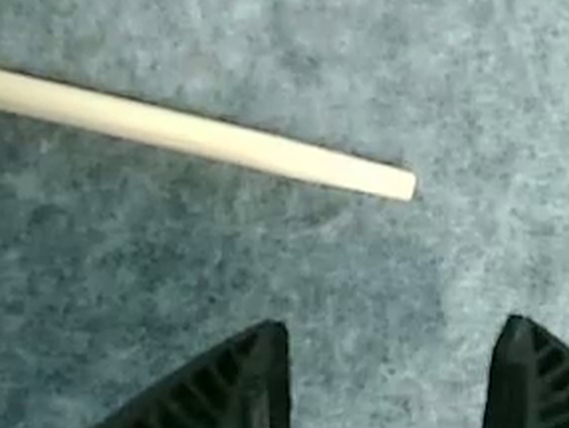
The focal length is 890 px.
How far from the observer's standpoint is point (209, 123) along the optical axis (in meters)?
0.134

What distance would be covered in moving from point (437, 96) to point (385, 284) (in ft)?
0.103

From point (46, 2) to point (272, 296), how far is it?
0.056 meters

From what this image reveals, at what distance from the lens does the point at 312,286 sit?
13.8 centimetres

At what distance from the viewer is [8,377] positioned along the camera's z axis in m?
0.133

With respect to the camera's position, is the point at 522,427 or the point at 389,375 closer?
the point at 522,427

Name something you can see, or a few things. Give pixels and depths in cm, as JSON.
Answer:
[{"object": "loose chopstick", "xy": [58, 98], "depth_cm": 13.2}]

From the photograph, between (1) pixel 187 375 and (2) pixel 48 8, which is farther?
(2) pixel 48 8

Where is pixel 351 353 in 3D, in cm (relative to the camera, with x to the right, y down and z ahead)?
(1.0, 2.2, 13.8)

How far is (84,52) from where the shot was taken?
0.138 metres

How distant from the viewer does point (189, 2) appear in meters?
0.139

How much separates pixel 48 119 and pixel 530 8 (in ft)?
0.258

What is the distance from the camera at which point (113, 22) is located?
138 millimetres

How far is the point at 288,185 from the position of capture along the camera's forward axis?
0.457 feet

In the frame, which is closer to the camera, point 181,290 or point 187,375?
point 187,375

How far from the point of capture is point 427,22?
143 millimetres

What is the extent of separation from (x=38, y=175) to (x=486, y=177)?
69mm

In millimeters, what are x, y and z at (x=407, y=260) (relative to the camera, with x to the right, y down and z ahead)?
(19, 7, 140)
